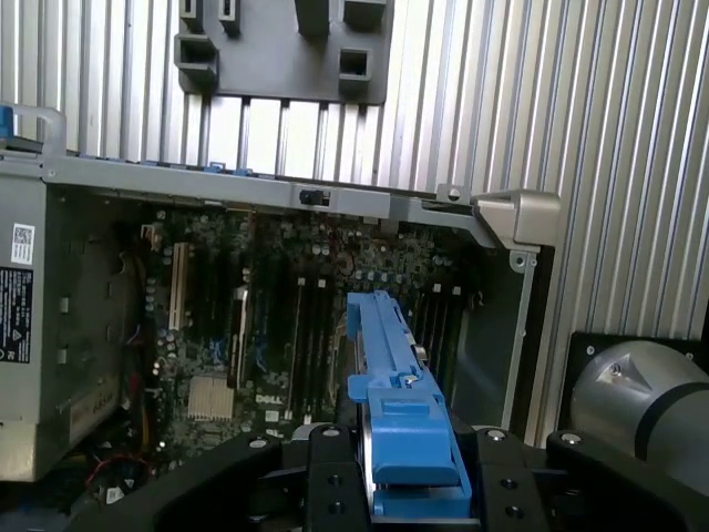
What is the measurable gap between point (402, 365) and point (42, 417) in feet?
0.952

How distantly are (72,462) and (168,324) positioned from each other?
0.144 meters

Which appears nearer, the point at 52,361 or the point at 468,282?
the point at 52,361

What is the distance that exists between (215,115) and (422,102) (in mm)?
213

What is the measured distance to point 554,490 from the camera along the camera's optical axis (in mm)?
100

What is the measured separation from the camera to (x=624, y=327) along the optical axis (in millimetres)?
496

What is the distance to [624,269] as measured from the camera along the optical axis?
486mm

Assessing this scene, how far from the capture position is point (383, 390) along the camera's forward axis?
117mm

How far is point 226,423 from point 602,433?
0.399 m

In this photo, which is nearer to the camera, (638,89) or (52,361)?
(52,361)

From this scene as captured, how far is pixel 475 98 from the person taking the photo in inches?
17.88

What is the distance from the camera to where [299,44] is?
0.431 m

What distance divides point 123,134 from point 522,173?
0.417 meters

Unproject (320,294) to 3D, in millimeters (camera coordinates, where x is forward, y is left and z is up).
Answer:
(436, 36, -26)

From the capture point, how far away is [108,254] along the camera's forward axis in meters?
0.365

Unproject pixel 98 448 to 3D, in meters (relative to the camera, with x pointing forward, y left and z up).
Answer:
(0.387, 0.233, -0.162)

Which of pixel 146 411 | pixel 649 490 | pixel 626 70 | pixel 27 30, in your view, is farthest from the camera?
pixel 626 70

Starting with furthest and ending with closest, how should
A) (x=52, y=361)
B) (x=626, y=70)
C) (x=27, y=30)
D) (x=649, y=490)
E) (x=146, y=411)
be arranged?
1. (x=626, y=70)
2. (x=27, y=30)
3. (x=146, y=411)
4. (x=52, y=361)
5. (x=649, y=490)

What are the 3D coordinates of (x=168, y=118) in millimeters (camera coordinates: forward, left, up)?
(436, 190, 152)

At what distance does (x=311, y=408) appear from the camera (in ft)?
1.484

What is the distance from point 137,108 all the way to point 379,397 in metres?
0.438

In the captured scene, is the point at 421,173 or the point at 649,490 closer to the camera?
the point at 649,490

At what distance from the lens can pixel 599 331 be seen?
1.623ft
